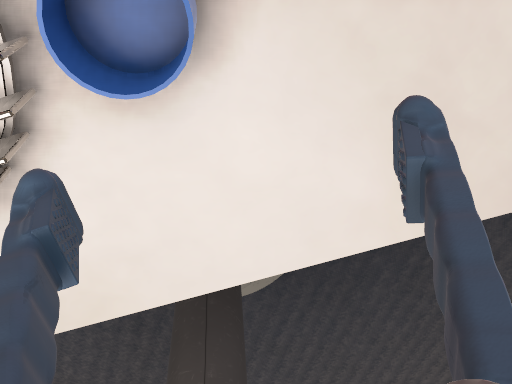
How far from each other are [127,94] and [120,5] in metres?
0.064

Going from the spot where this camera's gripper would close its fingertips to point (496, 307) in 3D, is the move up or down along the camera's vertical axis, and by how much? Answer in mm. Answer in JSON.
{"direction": "down", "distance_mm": 31}

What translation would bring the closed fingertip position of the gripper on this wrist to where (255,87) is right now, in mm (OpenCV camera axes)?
(10, -70, 164)

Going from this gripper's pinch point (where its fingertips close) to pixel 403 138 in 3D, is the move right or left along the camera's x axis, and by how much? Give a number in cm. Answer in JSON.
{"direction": "right", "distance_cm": 5.8}

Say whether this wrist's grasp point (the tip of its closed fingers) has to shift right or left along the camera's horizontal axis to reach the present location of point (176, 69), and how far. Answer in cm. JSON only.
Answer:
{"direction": "left", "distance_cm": 4.0}

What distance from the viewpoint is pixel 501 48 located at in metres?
0.338

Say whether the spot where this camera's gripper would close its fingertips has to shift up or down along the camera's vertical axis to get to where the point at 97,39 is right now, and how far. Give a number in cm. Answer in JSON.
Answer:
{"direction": "up", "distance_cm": 9.6}

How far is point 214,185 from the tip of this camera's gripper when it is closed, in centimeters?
20.9

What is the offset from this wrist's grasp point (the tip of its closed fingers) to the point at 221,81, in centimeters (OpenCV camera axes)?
(-1.6, -7.3, 16.0)

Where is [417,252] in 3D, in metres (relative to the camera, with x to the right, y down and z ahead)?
(0.503, 0.188, 1.402)

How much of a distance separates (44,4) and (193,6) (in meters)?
0.086

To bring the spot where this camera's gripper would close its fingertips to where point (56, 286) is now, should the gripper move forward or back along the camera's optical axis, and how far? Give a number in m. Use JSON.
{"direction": "back", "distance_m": 0.032}

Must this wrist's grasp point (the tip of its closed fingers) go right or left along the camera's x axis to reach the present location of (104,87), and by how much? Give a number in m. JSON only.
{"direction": "left", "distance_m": 0.088}

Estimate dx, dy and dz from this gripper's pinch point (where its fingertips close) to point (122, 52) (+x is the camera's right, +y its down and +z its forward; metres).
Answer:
(-0.084, -0.089, 0.141)

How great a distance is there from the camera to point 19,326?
10.7 centimetres

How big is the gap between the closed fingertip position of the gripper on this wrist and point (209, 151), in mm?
193

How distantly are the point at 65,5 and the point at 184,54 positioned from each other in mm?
93

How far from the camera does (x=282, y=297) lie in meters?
1.462

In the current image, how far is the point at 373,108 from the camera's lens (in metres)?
0.357

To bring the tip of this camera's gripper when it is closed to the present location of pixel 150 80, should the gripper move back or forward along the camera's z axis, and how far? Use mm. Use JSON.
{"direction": "forward", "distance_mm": 130}
